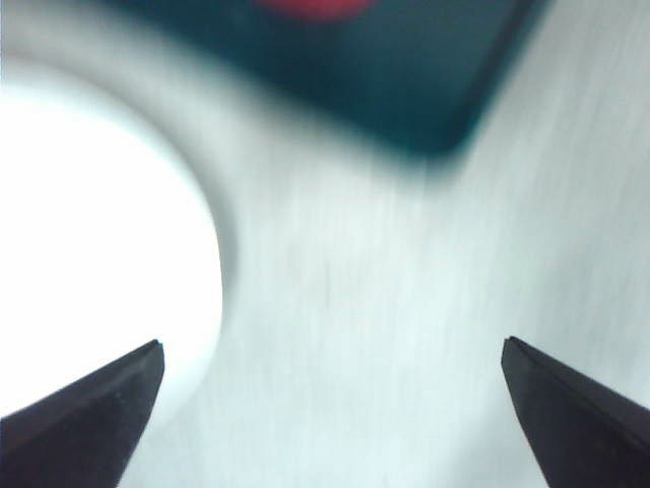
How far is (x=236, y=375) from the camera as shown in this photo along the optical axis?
259 mm

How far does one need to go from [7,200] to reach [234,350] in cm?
13.0

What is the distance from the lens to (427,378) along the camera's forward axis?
0.945 ft

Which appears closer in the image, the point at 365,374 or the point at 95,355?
the point at 95,355

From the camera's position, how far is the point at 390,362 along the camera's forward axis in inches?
11.00

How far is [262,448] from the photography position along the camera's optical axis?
0.28 metres

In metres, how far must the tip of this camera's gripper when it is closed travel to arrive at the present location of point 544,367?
0.05

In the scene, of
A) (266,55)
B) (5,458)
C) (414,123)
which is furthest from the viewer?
(414,123)

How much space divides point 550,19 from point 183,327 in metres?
0.25

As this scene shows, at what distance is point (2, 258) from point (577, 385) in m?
0.24

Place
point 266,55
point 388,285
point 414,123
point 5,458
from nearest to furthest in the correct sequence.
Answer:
point 5,458
point 266,55
point 414,123
point 388,285

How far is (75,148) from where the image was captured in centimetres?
20.9

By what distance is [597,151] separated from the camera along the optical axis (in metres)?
0.27

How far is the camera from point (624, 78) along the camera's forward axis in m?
0.26

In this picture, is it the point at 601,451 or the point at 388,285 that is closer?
the point at 601,451

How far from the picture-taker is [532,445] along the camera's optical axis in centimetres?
10.8

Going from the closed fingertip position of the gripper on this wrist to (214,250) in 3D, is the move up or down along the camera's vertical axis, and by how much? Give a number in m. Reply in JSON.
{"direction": "up", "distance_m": 0.026}

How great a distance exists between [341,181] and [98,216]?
0.12 meters

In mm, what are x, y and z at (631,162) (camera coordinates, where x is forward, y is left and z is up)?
(279, -181, 49)

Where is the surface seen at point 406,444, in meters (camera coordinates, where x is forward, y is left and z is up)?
(0.298, -0.048, -0.131)

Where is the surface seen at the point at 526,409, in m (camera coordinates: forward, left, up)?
(0.109, -0.046, -0.039)

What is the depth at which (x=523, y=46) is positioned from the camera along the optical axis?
24.4cm

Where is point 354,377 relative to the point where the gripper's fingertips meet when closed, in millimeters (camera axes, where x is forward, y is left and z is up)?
(153, -12, -52)

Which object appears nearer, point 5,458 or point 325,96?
point 5,458

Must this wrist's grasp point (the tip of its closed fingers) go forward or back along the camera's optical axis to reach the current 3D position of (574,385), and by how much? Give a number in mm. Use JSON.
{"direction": "back", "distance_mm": 31}

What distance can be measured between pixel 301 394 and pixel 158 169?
0.15 metres

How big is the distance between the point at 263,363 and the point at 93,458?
0.558 feet
